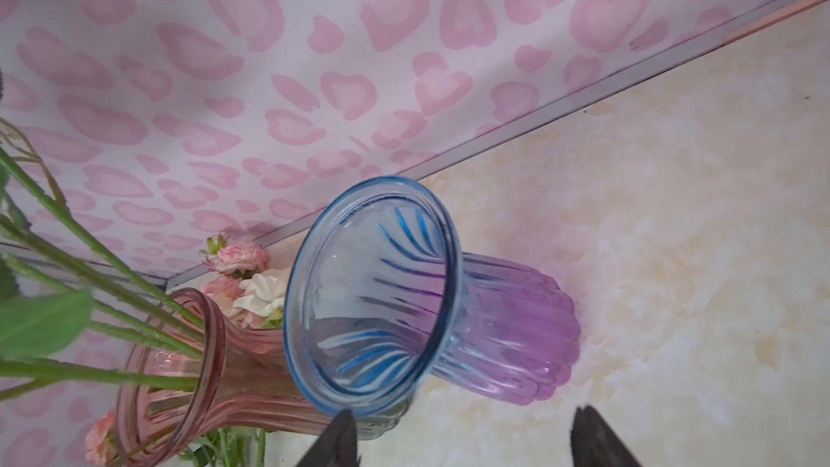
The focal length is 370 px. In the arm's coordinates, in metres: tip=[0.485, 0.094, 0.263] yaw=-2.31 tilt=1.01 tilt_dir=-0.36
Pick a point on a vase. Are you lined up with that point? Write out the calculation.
Vase: at (249, 393)
Where the gripper would land if lowered vertically: (621, 410)
Error right in the picture ≈ -0.207 m
Error up in the picture ≈ 0.012 m
Picture right, in the arm's axes = (cos(yaw), sin(yaw)) = (cos(-2.31), sin(-2.31)) = (-0.674, -0.739)
Picture up, in the arm's axes = (-sin(yaw), cos(yaw)) = (0.739, -0.674)
Move = error right * picture right + error up * picture up = -0.207 * (-0.674, -0.739) + 0.012 * (0.739, -0.674) = (0.148, 0.145) m
Goal = tip + move = (0.485, 0.094) + (0.148, 0.145) = (0.633, 0.239) m
Distance to move = sqrt(0.148^2 + 0.145^2) = 0.207 m
Lined up (within 0.02 m)? 0.207 >= 0.02, so no
